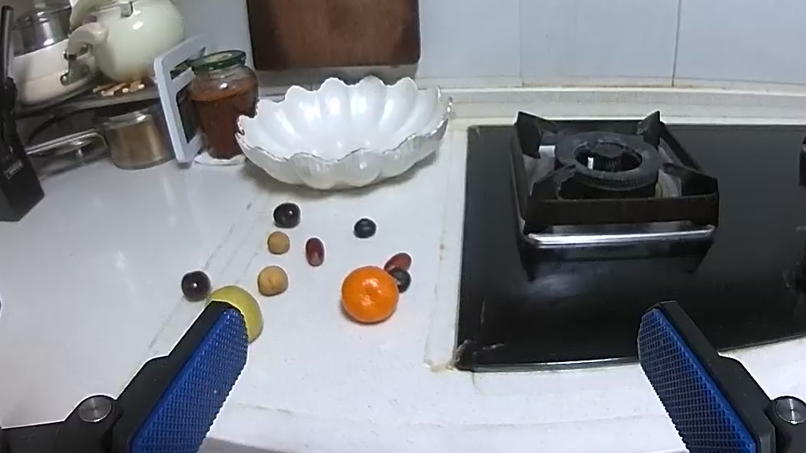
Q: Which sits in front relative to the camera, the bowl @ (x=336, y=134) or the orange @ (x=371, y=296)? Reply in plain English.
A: The orange sits closer.
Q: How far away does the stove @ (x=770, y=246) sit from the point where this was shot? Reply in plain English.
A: Its depth is about 16.2 in.
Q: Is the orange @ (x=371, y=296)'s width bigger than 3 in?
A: no
